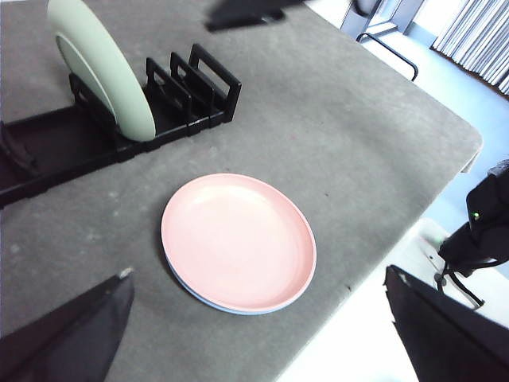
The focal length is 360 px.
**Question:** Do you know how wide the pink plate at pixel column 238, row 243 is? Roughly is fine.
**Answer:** Somewhere near 20 cm.

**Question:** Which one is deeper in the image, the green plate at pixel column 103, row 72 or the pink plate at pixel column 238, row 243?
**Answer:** My answer is the pink plate.

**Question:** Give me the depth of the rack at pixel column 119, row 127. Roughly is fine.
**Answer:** Close to 47 cm.

